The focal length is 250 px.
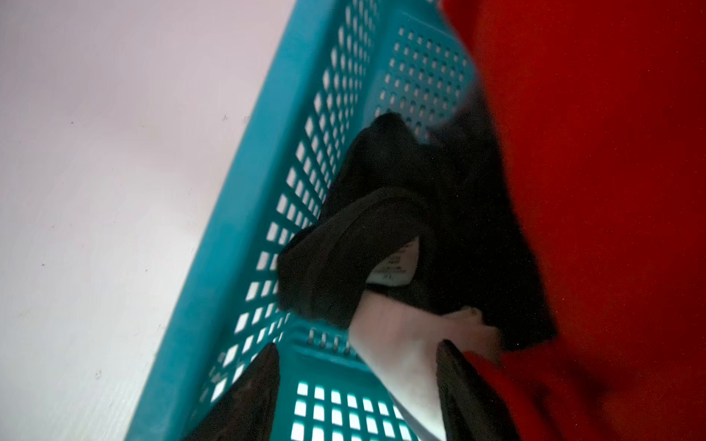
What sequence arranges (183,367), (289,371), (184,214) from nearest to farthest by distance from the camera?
(183,367) → (289,371) → (184,214)

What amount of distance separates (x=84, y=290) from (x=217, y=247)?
5.74 inches

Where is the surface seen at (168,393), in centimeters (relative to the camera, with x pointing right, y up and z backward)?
(-5.5, -4.8, -7.6)

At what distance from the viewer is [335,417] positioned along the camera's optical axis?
0.143 m

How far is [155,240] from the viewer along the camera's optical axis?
0.540ft

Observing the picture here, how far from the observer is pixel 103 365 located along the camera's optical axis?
152 millimetres

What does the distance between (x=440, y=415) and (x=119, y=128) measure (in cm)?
23.6

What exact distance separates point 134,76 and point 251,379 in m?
0.209

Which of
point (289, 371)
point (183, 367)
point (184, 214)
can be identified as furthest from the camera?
point (184, 214)

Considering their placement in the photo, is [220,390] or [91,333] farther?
[91,333]

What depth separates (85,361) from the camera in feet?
0.494

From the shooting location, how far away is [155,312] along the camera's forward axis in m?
0.160

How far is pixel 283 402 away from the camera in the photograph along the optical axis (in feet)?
0.451

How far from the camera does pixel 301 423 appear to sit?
0.136 metres

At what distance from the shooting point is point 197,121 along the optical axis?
0.178 meters

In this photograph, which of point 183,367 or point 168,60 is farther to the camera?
point 168,60

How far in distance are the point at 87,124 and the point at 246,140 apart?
163 millimetres

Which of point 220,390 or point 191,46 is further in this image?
point 191,46

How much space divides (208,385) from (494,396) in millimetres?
89

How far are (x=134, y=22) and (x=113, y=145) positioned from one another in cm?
8.6

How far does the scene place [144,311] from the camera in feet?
0.522

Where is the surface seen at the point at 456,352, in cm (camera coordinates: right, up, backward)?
(3.5, -4.2, -8.5)

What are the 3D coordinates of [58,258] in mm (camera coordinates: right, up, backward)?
(-180, -22, -154)
